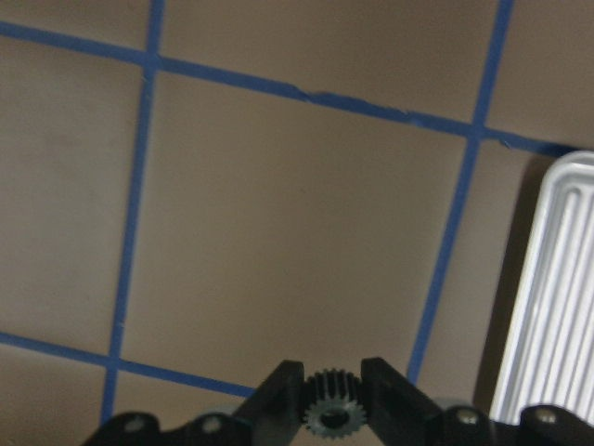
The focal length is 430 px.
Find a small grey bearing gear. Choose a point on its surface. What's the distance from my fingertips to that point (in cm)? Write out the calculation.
Where the fingertips would meet: pixel (330, 378), depth ~ 16.0 cm
Small grey bearing gear: pixel (335, 413), depth ~ 14.2 cm
Ahead = object depth - fingertip depth = 14.2 - 16.0 = -1.8 cm
Right of the fingertips ~ 0.0 cm
Down from the fingertips ~ 0.5 cm
Distance = sqrt(ahead**2 + right**2 + down**2) = sqrt((-1.8)**2 + 0.0**2 + 0.5**2) = 1.9 cm
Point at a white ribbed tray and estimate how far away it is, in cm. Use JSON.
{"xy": [548, 366], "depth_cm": 34.4}
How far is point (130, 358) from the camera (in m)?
0.358
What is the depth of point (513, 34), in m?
0.300
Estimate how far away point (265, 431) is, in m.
0.110
